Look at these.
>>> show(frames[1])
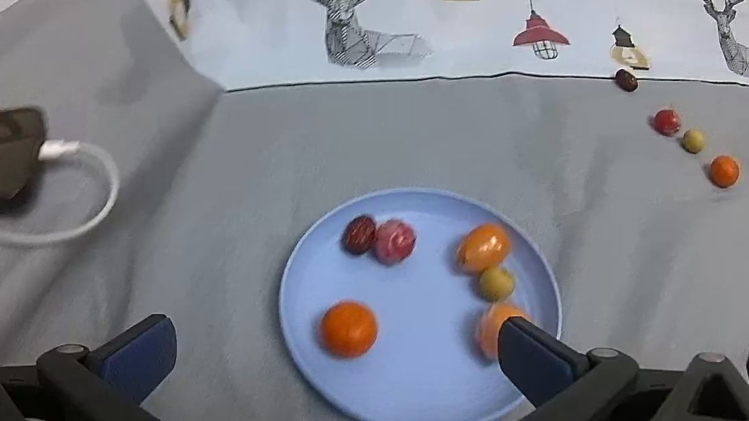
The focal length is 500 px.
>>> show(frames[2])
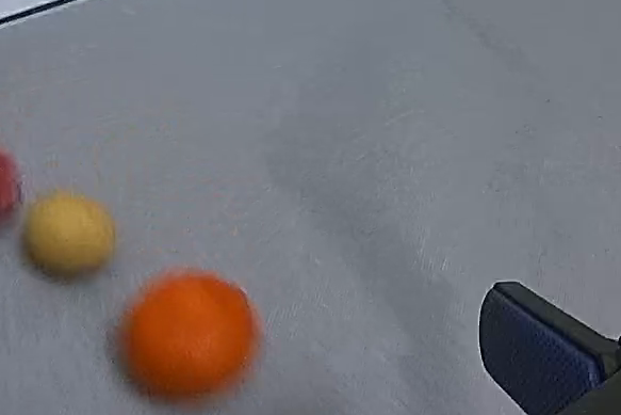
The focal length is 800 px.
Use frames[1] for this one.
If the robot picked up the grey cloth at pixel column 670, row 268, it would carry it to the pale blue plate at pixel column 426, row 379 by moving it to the left in the frame.
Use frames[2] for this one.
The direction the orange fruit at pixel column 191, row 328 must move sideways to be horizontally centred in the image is right.
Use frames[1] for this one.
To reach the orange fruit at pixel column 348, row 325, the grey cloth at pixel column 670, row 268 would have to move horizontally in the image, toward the left.
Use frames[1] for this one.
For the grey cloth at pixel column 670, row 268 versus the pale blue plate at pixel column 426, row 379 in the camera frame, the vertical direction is up.
